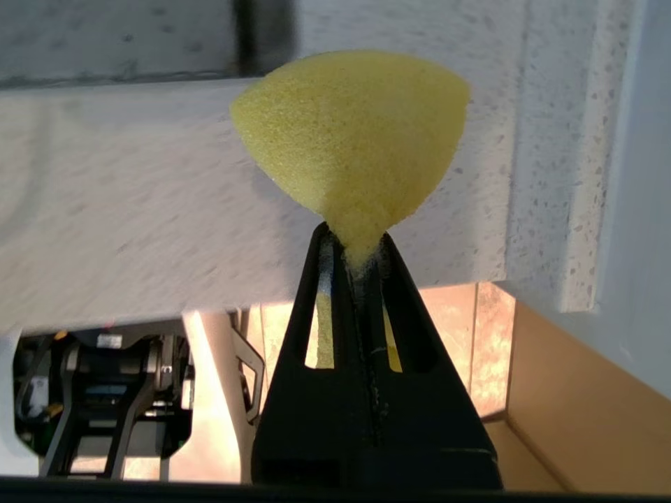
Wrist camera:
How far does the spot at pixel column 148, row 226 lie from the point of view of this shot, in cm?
Approx. 20.0 centimetres.

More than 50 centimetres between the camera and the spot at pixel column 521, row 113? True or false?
False.

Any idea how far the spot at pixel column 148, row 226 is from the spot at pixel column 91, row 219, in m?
Approx. 0.024 metres.

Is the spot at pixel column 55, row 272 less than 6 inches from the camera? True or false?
False.

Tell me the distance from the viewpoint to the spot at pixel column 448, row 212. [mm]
Approx. 238 millimetres.

